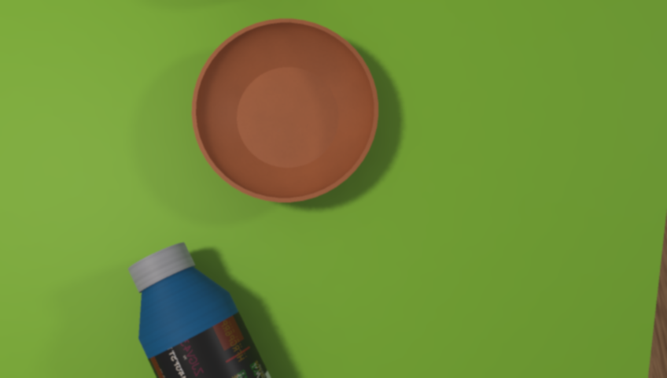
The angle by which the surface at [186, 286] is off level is 44°.
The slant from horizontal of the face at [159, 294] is 29°.
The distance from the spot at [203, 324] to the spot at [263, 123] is 11.2 cm.
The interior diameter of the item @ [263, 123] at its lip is 9.1 cm.
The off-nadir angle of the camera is 5°.
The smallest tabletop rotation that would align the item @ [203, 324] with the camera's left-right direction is 63°.
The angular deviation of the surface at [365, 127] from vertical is 37°.
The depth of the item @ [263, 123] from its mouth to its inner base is 1.9 cm.
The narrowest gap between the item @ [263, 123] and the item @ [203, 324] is 3.7 cm.
